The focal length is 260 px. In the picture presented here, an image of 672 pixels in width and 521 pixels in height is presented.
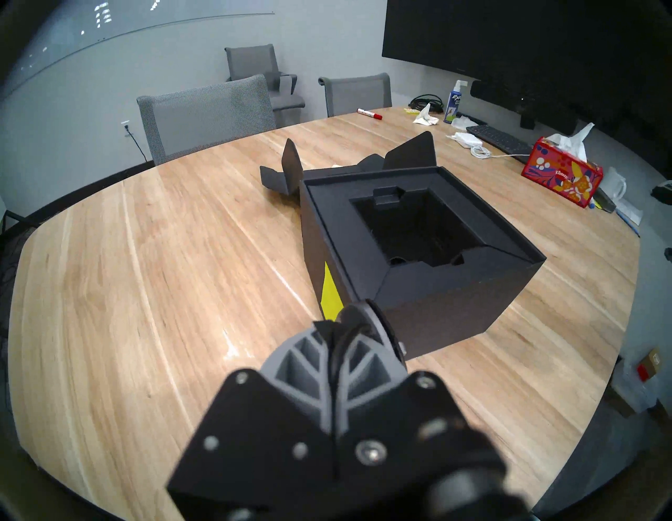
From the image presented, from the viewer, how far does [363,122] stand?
39.24 inches

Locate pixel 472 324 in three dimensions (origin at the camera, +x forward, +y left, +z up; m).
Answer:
(0.305, -0.173, -0.082)

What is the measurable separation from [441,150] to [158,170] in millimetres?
886

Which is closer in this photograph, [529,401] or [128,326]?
[529,401]

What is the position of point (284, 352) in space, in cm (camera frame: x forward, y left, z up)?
(9.4, 1.8, -3.5)

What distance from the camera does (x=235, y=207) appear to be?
540mm

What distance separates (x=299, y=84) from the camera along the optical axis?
214.7 centimetres

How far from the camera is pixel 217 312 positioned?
360 millimetres

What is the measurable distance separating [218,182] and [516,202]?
77.3 centimetres

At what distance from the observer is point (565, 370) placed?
1.007ft

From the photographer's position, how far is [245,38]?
6.291 ft

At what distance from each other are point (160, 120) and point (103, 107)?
1.68m

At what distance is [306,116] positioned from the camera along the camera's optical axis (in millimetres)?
2275

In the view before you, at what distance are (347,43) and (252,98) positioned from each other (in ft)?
3.86

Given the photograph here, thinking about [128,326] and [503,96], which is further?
[503,96]

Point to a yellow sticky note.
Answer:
(329, 294)

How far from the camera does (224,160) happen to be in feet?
2.30

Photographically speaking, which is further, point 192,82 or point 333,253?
point 192,82
